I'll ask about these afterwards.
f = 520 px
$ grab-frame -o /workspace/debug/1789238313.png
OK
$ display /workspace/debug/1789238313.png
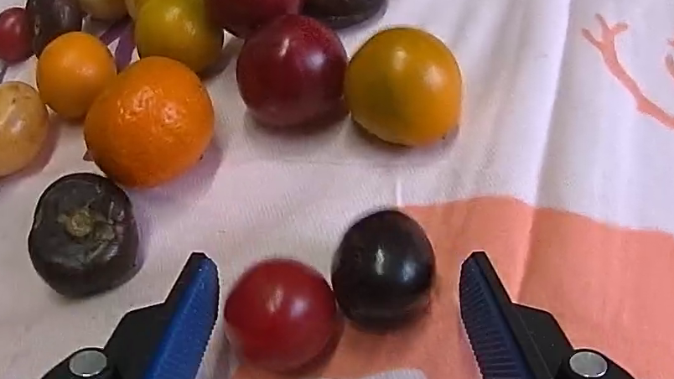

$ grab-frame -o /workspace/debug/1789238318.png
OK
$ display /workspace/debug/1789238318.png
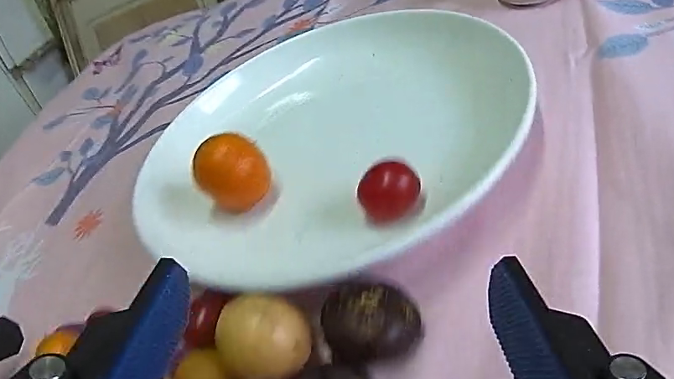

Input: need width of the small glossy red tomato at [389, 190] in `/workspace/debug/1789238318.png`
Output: 32 mm
